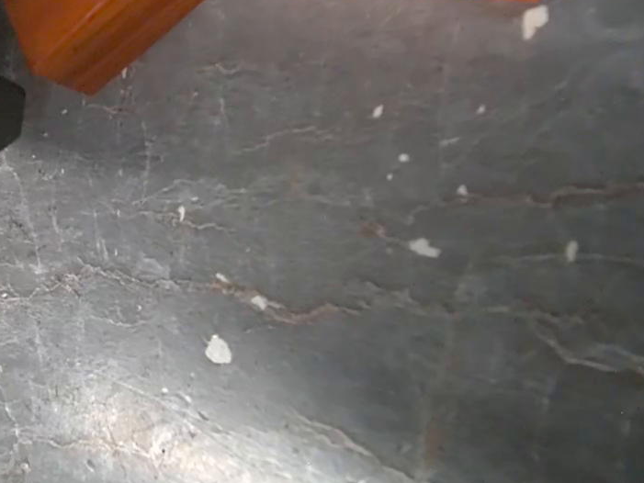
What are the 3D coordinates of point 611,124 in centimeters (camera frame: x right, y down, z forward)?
(5.2, -2.1, 15.1)

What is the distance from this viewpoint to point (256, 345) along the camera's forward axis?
0.546ft

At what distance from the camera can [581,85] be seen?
0.498 ft

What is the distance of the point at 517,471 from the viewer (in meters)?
0.152

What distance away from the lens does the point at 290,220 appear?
0.165 m

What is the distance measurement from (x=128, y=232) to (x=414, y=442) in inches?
3.59

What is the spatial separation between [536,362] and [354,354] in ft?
0.120

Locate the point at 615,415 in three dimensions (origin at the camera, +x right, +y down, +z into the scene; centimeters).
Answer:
(5.5, 3.3, 14.9)

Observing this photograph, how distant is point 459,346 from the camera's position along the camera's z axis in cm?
15.5

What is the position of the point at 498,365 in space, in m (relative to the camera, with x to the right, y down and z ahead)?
(0.035, 0.026, 0.154)

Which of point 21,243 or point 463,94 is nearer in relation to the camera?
point 463,94

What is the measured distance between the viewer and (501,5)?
0.155m

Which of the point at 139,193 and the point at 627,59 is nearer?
the point at 627,59

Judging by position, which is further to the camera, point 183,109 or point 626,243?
point 183,109

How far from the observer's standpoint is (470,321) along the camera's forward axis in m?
0.155

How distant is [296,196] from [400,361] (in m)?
0.045

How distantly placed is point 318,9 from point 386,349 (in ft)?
0.259

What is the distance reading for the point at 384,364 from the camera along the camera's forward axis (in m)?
0.159

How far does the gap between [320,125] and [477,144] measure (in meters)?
0.034

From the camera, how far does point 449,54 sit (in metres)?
0.157
